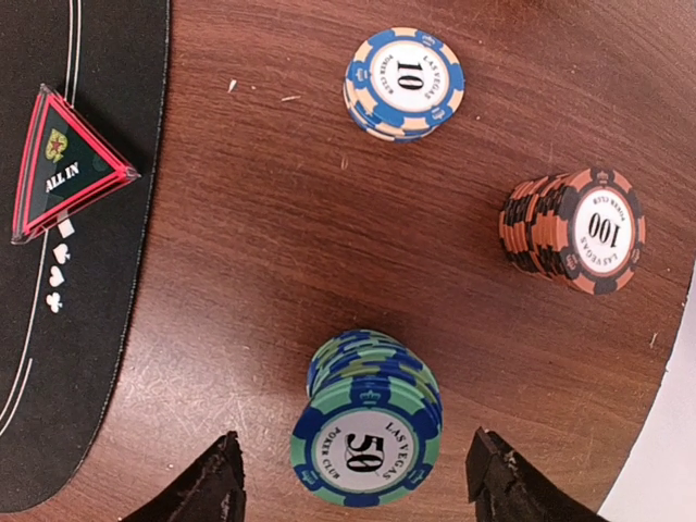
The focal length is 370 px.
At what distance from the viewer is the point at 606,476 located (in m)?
0.150

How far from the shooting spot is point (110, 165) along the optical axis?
0.376 ft

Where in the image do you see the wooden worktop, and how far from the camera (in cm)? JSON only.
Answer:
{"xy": [272, 250], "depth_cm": 13.0}

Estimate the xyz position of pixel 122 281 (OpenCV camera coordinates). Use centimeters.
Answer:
(-8.9, 0.9, 12.4)

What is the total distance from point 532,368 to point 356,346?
0.270 ft

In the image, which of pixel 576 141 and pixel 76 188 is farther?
pixel 576 141

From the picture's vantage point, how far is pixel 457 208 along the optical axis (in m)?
0.133

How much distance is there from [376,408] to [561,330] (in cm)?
10.0

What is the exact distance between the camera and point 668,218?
0.142 meters

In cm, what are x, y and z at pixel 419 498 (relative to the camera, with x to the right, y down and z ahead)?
(3.0, 10.9, 14.1)

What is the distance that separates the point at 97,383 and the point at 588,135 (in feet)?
0.790

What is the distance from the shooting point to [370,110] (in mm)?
115

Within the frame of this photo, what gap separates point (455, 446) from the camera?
0.140 meters

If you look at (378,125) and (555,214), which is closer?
(555,214)

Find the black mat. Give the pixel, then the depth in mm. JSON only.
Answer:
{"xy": [65, 359], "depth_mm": 123}

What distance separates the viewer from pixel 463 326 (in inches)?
5.38

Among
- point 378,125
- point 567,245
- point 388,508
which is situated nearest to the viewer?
point 567,245

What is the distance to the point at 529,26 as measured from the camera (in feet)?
0.428

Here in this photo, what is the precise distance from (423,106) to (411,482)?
4.61 inches
